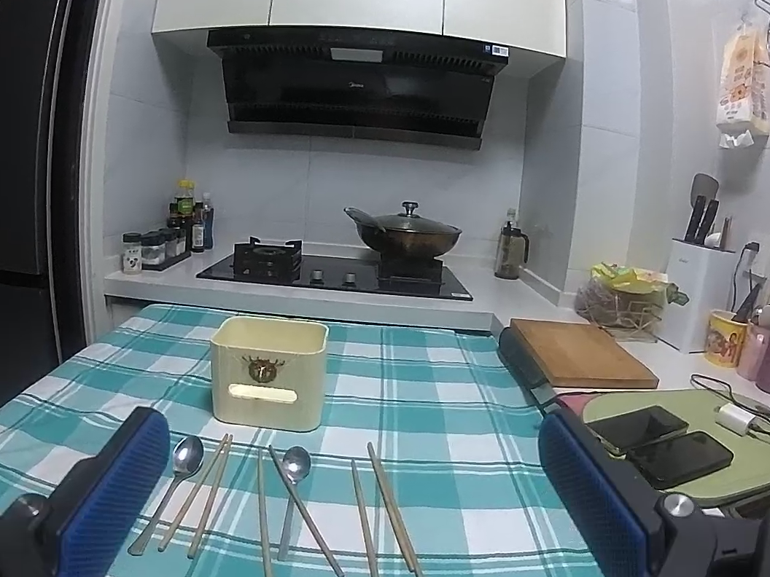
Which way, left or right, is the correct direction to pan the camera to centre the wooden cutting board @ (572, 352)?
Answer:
right
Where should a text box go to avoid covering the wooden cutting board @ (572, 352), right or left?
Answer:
left
